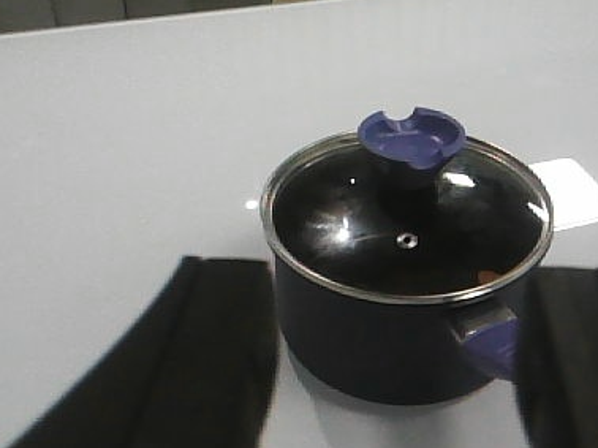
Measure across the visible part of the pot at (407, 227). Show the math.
Real span ≈ 16.0 cm
Edges: (391, 120), (438, 401)
Span in pixels = √((438 - 391)² + (401 - 120)²) = 285 px
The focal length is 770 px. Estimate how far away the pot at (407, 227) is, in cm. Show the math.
Depth = focal length × real span / span in pixels = 770 × 16.0 / 285 = 43.2 cm
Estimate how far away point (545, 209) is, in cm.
45.6
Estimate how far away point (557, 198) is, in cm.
61.4
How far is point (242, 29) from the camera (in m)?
0.880
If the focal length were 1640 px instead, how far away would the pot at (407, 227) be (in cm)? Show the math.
Depth = focal length × real span / span in pixels = 1640 × 16.0 / 285 = 92.1 cm
